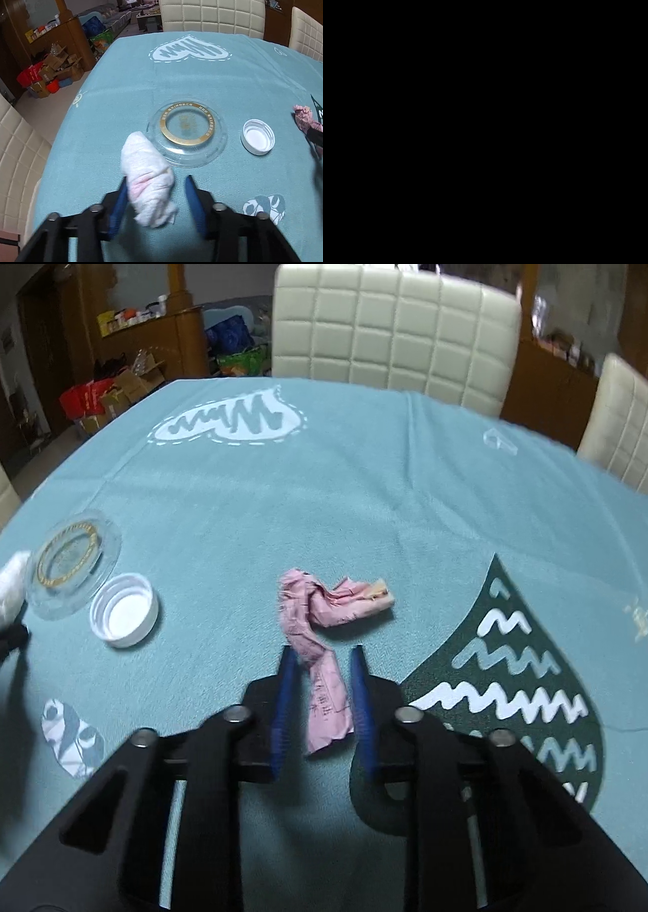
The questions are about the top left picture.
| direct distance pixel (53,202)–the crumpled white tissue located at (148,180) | 120 mm. |
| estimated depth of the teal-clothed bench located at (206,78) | 207 mm. |
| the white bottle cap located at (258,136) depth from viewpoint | 136 mm. |
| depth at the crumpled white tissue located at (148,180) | 105 mm. |
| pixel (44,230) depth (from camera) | 45 mm. |
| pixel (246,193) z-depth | 110 mm. |
